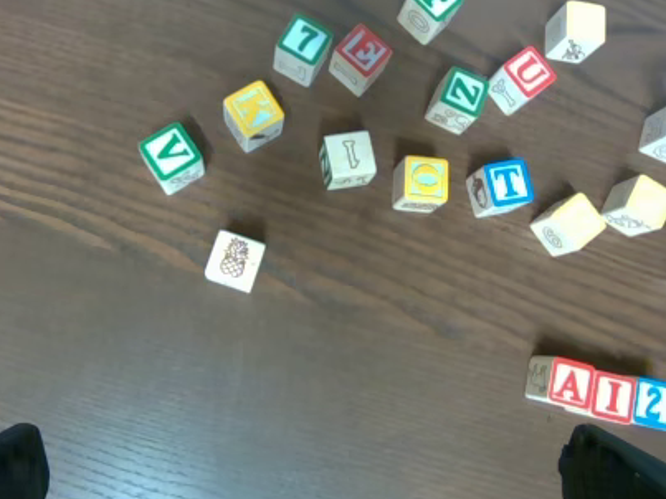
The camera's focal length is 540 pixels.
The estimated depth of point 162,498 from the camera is 0.33 metres.
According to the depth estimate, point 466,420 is 0.37 metres from the camera.
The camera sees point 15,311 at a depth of 0.33 metres.
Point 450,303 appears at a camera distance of 0.38 metres.
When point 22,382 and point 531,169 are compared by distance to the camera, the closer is point 22,382.
